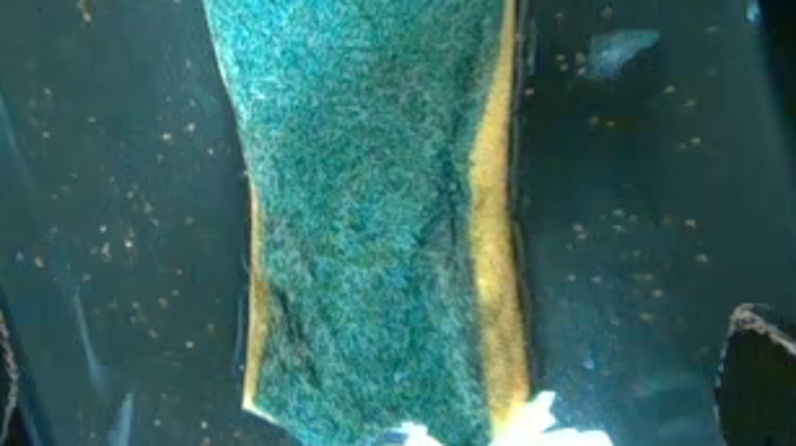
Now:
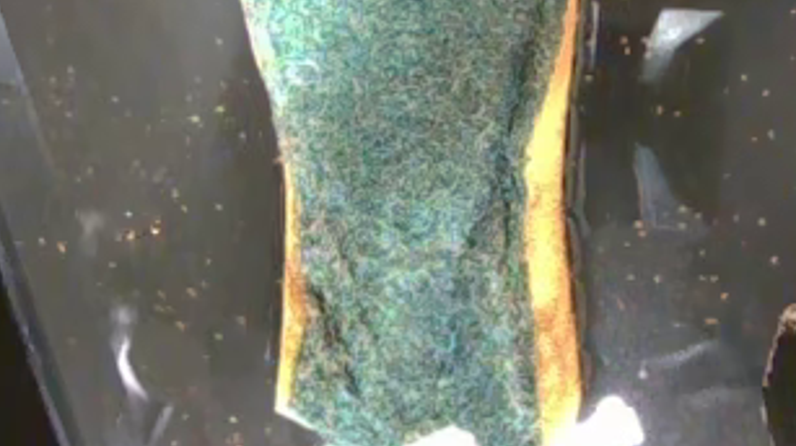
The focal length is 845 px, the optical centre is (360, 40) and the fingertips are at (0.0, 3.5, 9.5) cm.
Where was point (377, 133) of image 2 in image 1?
[333, 141]
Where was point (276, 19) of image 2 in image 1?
[240, 39]
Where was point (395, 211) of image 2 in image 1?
[350, 213]
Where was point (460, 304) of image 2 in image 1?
[412, 300]
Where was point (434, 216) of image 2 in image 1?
[386, 218]
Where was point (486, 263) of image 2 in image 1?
[434, 260]
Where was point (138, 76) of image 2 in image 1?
[112, 97]
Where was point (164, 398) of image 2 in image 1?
[137, 406]
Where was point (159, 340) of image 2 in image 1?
[133, 350]
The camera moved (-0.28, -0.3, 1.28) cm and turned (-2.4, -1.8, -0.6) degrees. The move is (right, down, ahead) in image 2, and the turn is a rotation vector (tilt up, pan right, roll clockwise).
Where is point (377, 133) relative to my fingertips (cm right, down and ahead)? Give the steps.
In image 1: (333, 141)
Lens distortion: small
With the camera's turn undone = (333, 141) rotated by (2.4, 1.8, 0.6) degrees = (359, 105)
Parallax in y = 105 − 133 = -28 px
Pixels from centre = 105 − 40 = 65 px
Depth = (focal length × move down − pixels from centre × move ahead) / parallax = (845 × (-0.3) − 65 × 1.28) / (-28) = (-253.5 − 83.2) / (-28) = -336.7 / (-28) = 12.0 cm
Right of the camera = (x − centre x) × depth / focal length = (377 − 360) × 12.0 / 845 = 0.2 cm
Down from the camera = (y − centre y) × depth / focal length = (133 − 40) × 12.0 / 845 = 1.3 cm
From the fingertips = (right, down, depth) − fingertips = (0.2, 1.3, 12.0) − (0.0, 3.5, 9.5) = (0.2, -2.2, 2.5) cm
Would the fingertips close on that exact spot? no
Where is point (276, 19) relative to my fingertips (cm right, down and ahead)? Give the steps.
In image 1: (240, 39)
Lens distortion: small
With the camera's turn undone = (240, 39) rotated by (2.4, 1.8, 0.6) degrees = (267, 3)
Parallax in y = 3 − 19 = -16 px
Pixels from centre = 3 − 40 = -37 px
Depth = (focal length × move down − pixels from centre × move ahead) / parallax = (845 × (-0.3) − (-37) × 1.28) / (-16) = (-253.5 − (-47.36)) / (-16) = -206.14 / (-16) = 12.9 cm
Right of the camera = (x − centre x) × depth / focal length = (276 − 360) × 12.9 / 845 = -1.3 cm
Down from the camera = (y − centre y) × depth / focal length = (19 − 40) × 12.9 / 845 = -0.3 cm
From the fingertips = (right, down, depth) − fingertips = (-1.3, -0.3, 12.9) − (0.0, 3.5, 9.5) = (-1.3, -3.8, 3.4) cm
Would the fingertips close on that exact spot? no
